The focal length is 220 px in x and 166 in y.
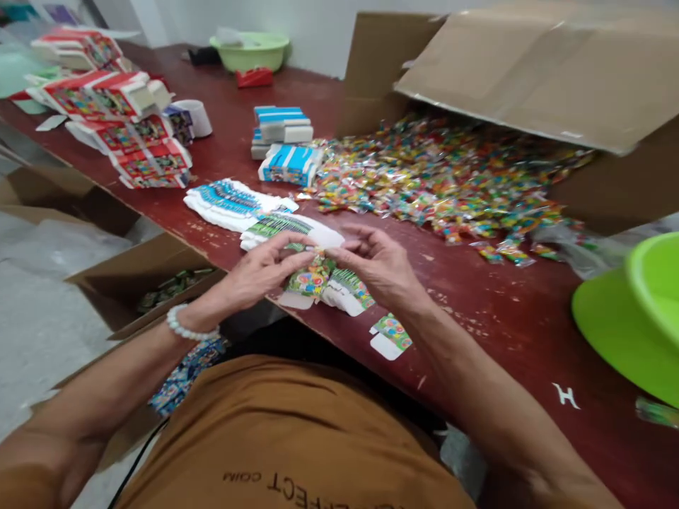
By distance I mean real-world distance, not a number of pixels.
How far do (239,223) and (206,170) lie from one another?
0.925ft

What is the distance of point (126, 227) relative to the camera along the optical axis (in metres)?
1.078

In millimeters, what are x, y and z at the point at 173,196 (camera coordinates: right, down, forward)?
(-387, -179, 456)

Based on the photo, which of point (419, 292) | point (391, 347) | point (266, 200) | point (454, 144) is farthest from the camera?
point (454, 144)

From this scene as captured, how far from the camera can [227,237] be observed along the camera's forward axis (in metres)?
0.424

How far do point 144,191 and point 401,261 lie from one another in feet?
1.968

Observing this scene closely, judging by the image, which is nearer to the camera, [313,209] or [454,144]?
[313,209]

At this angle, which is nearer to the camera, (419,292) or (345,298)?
(419,292)

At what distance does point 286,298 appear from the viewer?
0.270m

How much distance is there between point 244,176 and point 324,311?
48.2 cm

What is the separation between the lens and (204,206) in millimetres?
427

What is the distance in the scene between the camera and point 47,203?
801 millimetres

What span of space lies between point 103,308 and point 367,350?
0.982 metres

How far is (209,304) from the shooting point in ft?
0.634

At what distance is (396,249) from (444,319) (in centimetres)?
10.0

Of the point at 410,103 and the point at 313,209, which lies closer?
the point at 313,209

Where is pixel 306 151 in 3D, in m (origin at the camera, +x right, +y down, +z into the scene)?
(-0.085, -0.346, 0.551)

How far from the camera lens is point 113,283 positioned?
683 millimetres

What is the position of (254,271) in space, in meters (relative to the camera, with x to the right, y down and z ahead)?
(-0.086, 0.023, 0.213)

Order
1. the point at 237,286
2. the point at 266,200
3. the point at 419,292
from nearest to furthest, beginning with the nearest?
the point at 237,286
the point at 419,292
the point at 266,200

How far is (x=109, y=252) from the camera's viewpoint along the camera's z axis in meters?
0.907

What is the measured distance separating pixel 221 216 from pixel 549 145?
2.338 feet

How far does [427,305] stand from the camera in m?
0.237
